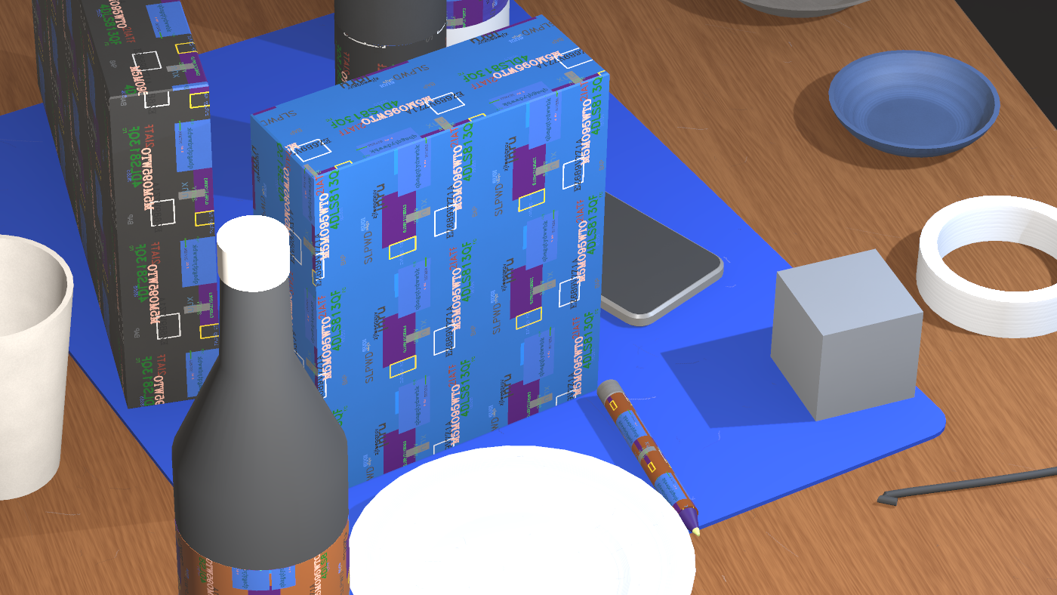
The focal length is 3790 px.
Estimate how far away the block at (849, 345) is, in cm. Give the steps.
Actual size ~ 7.9 cm
Endpoints: (829, 260), (864, 408)
Size in the image = sqrt((864 - 829)**2 + (408 - 260)**2) = 152 px
Distance = focal length * actual size / size in the image = 3790 * 7.9 / 152 = 197.0 cm
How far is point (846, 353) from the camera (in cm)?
192.2
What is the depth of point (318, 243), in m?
1.790
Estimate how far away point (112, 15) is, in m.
1.875
